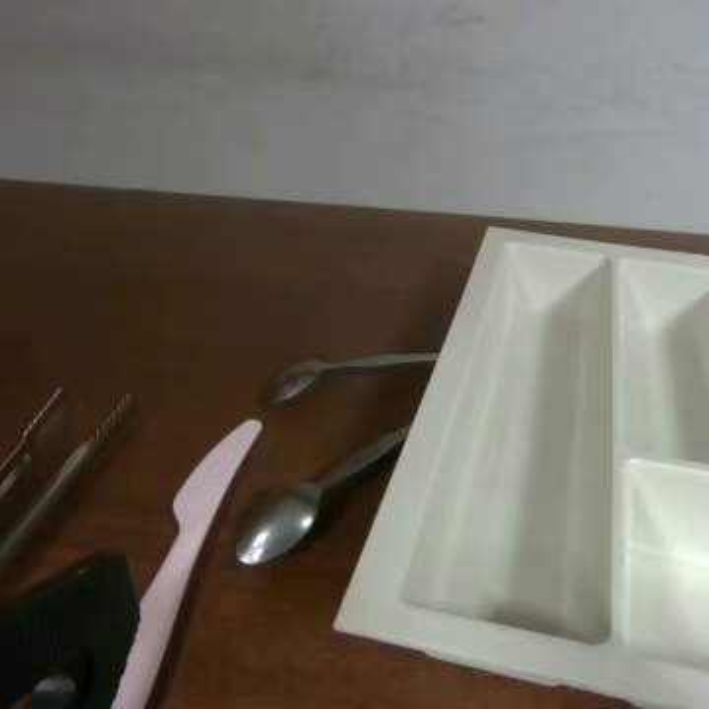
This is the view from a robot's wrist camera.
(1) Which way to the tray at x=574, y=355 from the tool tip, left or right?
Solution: Right
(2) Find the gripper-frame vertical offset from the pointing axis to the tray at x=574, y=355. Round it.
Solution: Down by 12 centimetres
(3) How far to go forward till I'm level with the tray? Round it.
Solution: 32 centimetres
